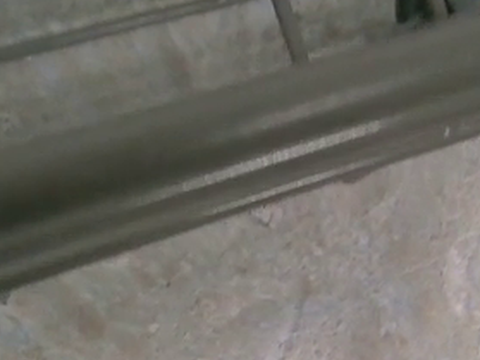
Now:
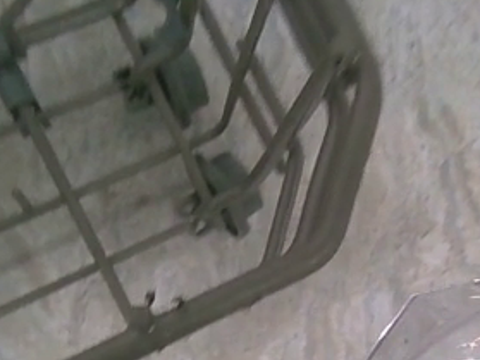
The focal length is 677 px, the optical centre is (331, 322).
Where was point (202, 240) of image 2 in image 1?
hidden
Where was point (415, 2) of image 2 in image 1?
out of view
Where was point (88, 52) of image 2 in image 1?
out of view
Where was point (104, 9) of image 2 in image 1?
out of view
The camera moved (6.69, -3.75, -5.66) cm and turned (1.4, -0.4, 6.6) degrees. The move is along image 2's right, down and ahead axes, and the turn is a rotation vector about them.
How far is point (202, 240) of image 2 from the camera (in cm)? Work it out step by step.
Match in image 1: hidden, so can't triangulate
Estimated depth ≈ 27.6 cm
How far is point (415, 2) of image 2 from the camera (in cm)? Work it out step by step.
Match in image 1: out of view, so can't triangulate
Estimated depth ≈ 30.8 cm
